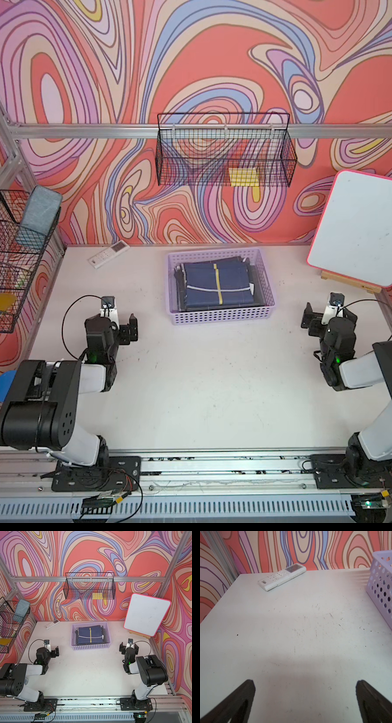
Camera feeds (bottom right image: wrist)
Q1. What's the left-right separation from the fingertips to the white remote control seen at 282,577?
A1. 69 millimeters to the left

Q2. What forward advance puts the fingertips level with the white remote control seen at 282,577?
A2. 300 millimeters

